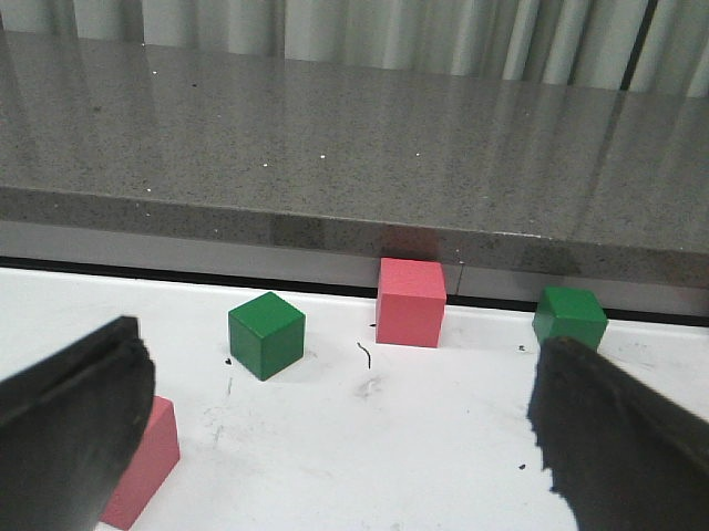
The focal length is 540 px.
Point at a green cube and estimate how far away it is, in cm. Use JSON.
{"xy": [265, 333], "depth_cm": 44.8}
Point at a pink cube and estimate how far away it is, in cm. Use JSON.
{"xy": [144, 459], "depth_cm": 34.8}
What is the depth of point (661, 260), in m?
0.539
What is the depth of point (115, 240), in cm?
56.1
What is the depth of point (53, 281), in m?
0.559
